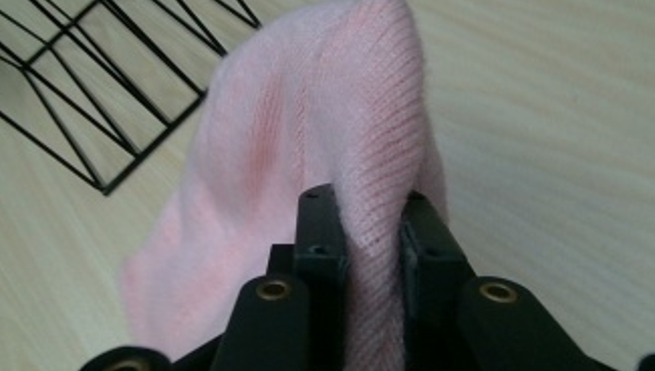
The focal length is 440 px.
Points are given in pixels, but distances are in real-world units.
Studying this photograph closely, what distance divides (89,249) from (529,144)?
0.895ft

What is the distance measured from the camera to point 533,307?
66 millimetres

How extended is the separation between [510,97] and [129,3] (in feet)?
1.077

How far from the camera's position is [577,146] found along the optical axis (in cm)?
22.0

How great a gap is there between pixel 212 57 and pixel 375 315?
285mm

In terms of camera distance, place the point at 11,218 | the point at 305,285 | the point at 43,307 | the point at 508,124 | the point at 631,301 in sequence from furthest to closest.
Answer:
the point at 11,218 > the point at 43,307 > the point at 508,124 > the point at 631,301 > the point at 305,285

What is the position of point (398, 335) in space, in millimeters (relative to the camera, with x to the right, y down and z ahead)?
(13, 27, 80)

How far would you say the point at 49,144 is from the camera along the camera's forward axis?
33.5 centimetres

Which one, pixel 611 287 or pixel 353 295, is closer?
pixel 353 295

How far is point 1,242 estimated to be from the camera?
1.012 ft

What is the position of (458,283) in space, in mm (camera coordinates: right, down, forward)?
(22, 16, 74)

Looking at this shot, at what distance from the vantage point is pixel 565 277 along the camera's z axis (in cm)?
19.8

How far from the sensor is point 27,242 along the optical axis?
301mm

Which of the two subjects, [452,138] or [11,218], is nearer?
[452,138]

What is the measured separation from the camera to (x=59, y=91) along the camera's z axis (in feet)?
1.161

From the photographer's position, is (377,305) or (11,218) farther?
(11,218)

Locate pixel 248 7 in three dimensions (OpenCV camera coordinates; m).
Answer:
(-0.060, -0.136, 0.332)

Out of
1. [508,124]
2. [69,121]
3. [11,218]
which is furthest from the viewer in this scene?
[69,121]

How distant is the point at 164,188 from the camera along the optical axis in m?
0.284

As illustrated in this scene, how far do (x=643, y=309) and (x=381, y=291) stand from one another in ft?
0.540

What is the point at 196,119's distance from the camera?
0.981 feet

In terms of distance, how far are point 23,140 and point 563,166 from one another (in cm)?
38.7

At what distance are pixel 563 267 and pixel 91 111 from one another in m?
0.335
